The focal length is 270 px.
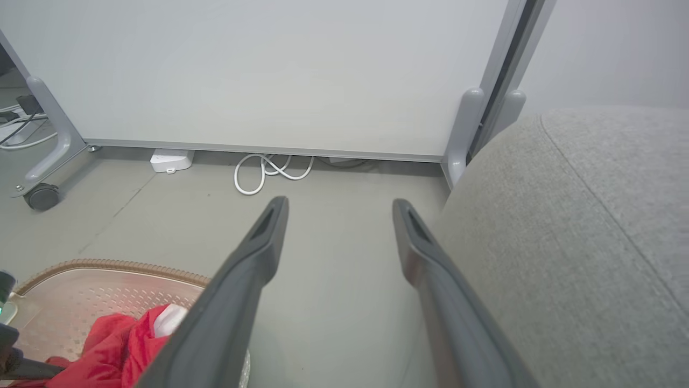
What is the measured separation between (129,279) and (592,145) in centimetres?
49.6

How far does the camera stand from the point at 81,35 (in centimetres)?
48.0

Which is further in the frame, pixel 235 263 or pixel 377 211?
pixel 377 211

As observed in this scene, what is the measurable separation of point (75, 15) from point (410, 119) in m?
0.672

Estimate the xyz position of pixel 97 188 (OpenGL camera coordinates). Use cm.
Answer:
(-60.9, 1.1, -63.4)

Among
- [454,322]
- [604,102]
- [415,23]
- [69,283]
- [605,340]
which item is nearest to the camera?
[454,322]

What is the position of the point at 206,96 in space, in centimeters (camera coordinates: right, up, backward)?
(-28.7, 20.3, -55.2)

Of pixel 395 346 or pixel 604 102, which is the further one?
pixel 604 102

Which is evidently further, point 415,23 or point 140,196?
point 140,196

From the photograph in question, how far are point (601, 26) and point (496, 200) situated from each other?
44.6cm

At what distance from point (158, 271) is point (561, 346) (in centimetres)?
38.2

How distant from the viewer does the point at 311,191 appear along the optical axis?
2.089 feet

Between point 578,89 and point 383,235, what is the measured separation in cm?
46.7

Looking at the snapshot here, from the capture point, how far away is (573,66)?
1.475ft

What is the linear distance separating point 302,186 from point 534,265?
20.97 inches

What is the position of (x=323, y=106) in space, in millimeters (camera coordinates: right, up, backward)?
(-39, 178, -547)

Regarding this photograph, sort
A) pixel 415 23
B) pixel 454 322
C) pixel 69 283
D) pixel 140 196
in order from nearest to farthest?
pixel 454 322 → pixel 69 283 → pixel 415 23 → pixel 140 196

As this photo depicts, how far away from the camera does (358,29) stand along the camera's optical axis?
1.456 ft

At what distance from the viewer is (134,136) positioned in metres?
0.638

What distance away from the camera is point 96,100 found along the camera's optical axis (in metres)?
0.577

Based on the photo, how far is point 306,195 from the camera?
2.044 feet

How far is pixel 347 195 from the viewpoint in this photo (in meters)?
0.625

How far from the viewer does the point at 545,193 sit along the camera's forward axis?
0.597ft
